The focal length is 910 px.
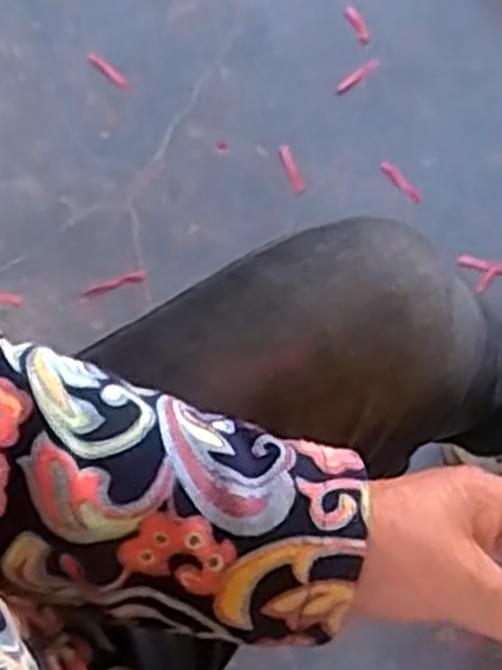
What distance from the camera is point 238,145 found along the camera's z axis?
38.90 inches

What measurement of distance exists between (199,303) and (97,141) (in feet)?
1.897

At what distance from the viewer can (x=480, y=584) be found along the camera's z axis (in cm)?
31.5

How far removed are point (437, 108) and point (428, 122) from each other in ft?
0.069

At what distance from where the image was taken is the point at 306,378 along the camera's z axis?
433 mm

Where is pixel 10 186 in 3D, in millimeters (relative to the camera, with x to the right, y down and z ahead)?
(-248, -152, 979)

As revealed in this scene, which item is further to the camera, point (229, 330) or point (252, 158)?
point (252, 158)

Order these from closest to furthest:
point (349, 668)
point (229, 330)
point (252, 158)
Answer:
1. point (229, 330)
2. point (349, 668)
3. point (252, 158)

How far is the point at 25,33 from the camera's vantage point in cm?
104.4

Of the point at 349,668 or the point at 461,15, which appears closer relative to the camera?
the point at 349,668

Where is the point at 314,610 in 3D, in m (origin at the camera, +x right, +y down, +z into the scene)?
(0.023, 0.100, 0.322)

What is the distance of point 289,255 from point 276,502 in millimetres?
172

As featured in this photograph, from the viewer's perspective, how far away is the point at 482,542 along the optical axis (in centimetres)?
33.3

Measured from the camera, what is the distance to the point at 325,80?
1019 millimetres

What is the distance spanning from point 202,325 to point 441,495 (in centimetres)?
16.5

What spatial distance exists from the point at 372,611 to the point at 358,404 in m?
0.142

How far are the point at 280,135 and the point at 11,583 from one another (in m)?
0.744

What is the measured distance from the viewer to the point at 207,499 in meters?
0.317

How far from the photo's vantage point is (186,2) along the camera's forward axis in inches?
42.16

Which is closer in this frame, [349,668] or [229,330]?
[229,330]

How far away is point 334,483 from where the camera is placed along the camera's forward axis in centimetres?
32.7

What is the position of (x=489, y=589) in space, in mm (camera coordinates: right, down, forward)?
(86, 92, 317)

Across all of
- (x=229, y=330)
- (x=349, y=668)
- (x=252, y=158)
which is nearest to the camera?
(x=229, y=330)
